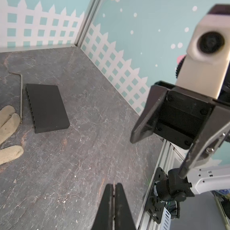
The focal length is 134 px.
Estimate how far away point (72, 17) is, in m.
0.646
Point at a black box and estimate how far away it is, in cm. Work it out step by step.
Position in the image: (47, 108)
Opposite edges: (40, 84), (53, 131)
Apparent span = sqrt((53 - 40)**2 + (131 - 84)**2) = 49 px
Real span ~ 16.2 cm
Depth = focal length * real span / apparent span = 134 * 16.2 / 49 = 44.3 cm
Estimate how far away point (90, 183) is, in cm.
40.7
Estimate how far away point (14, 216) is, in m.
0.283
